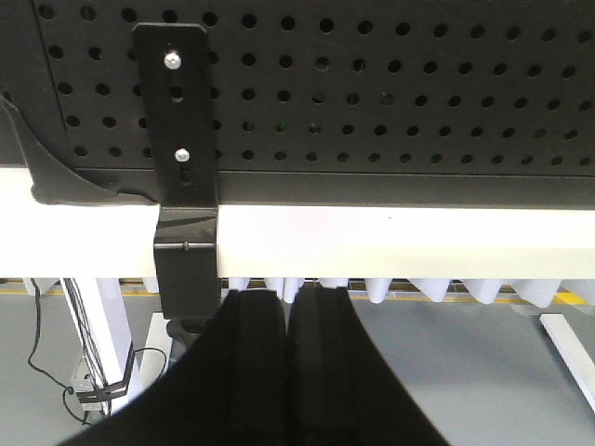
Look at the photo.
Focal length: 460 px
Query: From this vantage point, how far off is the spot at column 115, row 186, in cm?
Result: That's 24.2 cm.
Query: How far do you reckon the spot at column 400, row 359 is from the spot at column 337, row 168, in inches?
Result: It's about 41.5 in.
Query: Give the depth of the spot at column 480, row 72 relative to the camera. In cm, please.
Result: Maybe 21.2 cm.
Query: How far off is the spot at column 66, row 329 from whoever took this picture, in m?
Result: About 1.167 m from the camera.
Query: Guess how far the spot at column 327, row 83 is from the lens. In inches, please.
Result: That's 8.3 in.
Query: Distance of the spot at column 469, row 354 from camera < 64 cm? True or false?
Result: False
